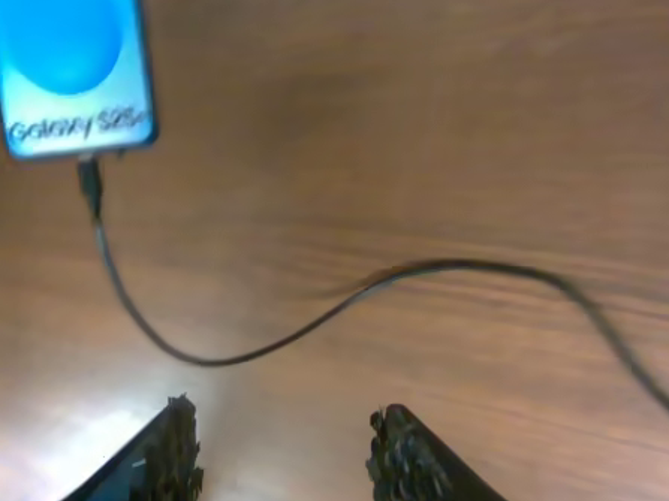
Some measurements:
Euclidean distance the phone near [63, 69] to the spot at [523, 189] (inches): 10.7
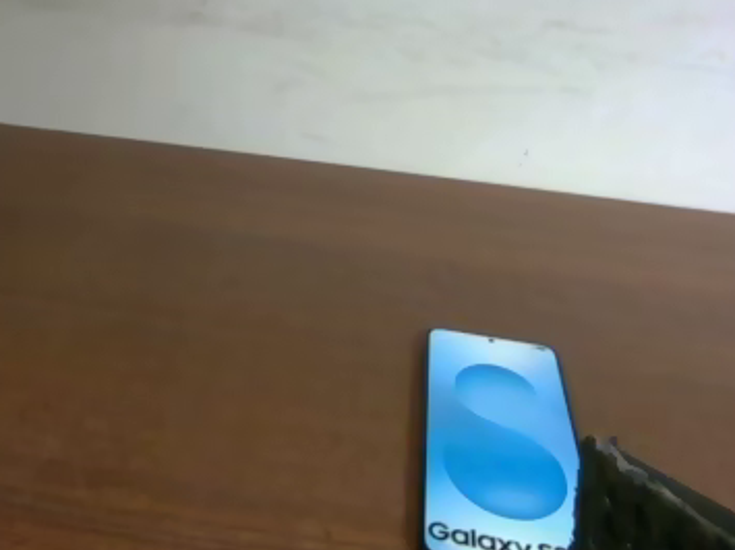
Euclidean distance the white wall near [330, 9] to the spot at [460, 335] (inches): 12.0
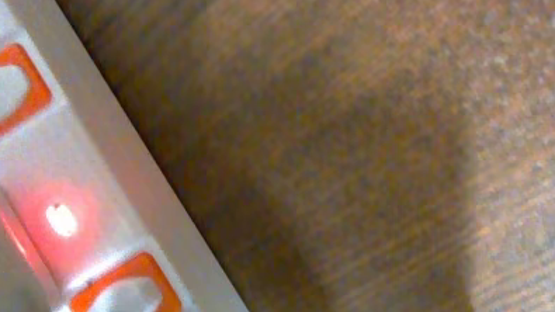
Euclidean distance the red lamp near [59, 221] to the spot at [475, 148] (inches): 3.5
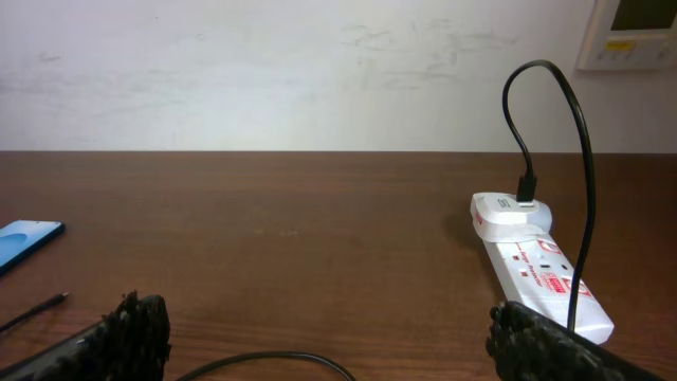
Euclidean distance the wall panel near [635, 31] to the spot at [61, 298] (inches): 31.3
